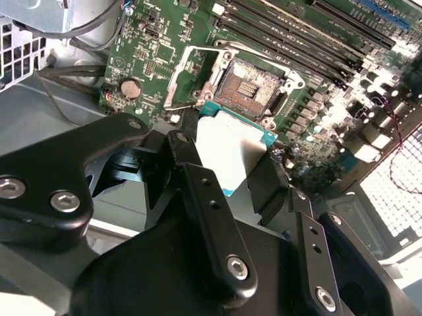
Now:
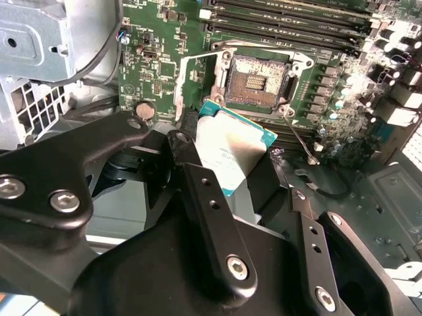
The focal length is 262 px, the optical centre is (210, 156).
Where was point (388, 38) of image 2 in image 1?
[372, 80]
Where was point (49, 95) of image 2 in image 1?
[28, 44]
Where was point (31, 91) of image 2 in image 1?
[10, 34]
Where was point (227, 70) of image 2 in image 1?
[224, 69]
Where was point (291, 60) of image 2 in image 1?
[286, 77]
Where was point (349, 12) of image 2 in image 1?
[348, 47]
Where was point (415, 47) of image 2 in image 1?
[392, 94]
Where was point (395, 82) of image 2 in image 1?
[368, 121]
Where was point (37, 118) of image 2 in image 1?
[10, 66]
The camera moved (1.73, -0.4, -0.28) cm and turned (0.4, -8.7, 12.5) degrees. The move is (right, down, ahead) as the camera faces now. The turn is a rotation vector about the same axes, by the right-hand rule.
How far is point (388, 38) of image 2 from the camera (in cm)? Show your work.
In image 1: (372, 80)
Lens distortion: small
Corrected for the turn = (372, 80) rotated by (-0.4, 8.7, -12.5) degrees = (409, 32)
Shift in x = 409 - 388 = 21 px
Pixels from centre = 409 - 210 = 199 px
Depth = (focal length · move right - pixels from centre · move ahead) / shift = (262 · 1.73 - 199 · (-0.28)) / 21 = (453.26 - (-55.72)) / 21 = 508.98 / 21 = 24.2 cm
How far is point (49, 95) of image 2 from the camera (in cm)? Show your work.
In image 1: (28, 44)
Lens distortion: small
Corrected for the turn = (28, 44) rotated by (-0.4, 8.7, -12.5) degrees = (65, 90)
Shift in x = 65 - 49 = 16 px
Pixels from centre = 65 - 210 = -145 px
Depth = (focal length · move right - pixels from centre · move ahead) / shift = (262 · 1.73 - (-145) · (-0.28)) / 16 = (453.26 - 40.6) / 16 = 412.66 / 16 = 25.8 cm
